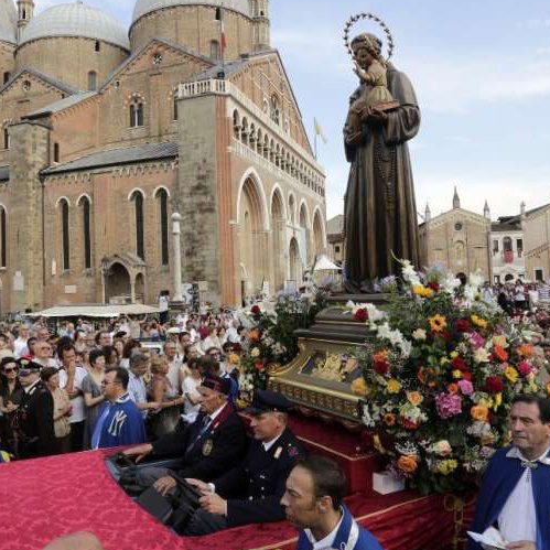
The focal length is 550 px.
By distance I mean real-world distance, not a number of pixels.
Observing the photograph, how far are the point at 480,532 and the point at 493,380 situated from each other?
911 mm

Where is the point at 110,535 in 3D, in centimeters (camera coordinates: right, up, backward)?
(-97, -154, -333)

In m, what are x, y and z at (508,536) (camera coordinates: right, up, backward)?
(1.14, -1.27, -2.70)

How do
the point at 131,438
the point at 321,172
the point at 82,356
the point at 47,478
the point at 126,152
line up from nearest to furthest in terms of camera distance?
the point at 47,478 → the point at 131,438 → the point at 82,356 → the point at 126,152 → the point at 321,172

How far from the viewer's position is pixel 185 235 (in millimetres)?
28172

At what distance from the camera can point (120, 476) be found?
4307mm

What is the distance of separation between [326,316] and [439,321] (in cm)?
150

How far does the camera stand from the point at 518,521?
2690 mm

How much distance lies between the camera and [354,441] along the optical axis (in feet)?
13.1

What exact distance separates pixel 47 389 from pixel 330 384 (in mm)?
3229

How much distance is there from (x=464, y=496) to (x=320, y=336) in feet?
5.63

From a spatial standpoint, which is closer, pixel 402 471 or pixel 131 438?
pixel 402 471

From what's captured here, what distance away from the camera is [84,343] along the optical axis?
1125 cm

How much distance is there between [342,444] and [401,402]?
2.48 ft

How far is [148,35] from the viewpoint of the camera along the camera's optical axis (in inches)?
1506

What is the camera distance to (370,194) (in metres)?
4.85

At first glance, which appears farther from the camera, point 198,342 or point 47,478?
point 198,342

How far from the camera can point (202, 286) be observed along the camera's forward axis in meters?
27.3

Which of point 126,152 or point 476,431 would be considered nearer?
point 476,431

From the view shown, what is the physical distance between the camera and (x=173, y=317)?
21747 mm

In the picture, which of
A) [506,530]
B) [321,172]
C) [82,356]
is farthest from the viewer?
[321,172]

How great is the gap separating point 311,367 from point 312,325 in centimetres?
55

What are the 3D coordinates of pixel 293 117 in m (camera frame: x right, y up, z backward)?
(1.42, 11.94, -41.00)
